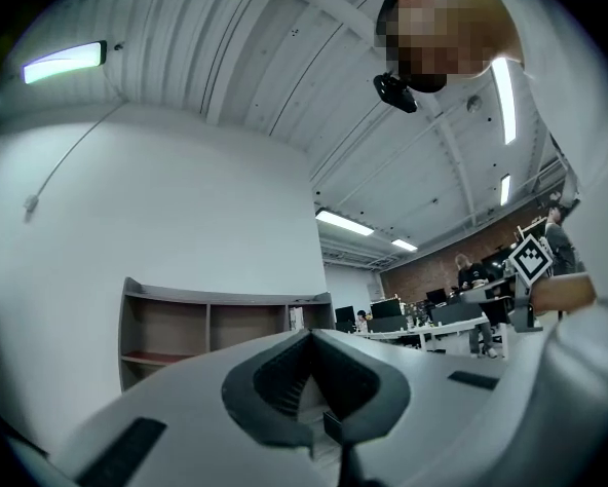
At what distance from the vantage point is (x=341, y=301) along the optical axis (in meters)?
4.511

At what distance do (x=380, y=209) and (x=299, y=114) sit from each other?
2.244m

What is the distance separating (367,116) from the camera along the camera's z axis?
52.33 inches

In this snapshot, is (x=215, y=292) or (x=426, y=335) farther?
(x=426, y=335)

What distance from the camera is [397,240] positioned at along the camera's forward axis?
3.330 metres

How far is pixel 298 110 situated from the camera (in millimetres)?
1276

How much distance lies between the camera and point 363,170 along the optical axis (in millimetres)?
1989

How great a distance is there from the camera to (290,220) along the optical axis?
41.19 inches

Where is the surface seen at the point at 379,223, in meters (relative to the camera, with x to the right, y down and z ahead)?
(1.703, -0.464, 3.277)

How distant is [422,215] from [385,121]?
102.32 inches

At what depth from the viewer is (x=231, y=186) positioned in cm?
90.4

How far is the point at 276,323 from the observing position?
2.222 feet

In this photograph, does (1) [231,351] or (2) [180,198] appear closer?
(1) [231,351]

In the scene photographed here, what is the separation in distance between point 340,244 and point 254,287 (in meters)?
3.216

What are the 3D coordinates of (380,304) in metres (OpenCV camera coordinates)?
(1.455, 1.160, 2.635)

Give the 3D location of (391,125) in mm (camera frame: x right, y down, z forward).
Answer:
(998, -1367, 1396)

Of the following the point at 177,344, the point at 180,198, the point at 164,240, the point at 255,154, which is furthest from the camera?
the point at 255,154

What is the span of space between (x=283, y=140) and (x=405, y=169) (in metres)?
1.785

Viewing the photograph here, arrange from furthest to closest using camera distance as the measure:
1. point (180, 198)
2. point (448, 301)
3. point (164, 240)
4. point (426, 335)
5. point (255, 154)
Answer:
point (426, 335) → point (448, 301) → point (255, 154) → point (180, 198) → point (164, 240)

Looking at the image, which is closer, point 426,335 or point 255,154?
point 255,154

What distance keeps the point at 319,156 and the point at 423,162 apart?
62.86 inches

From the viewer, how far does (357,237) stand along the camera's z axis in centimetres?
371.5

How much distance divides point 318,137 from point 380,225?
253.0cm
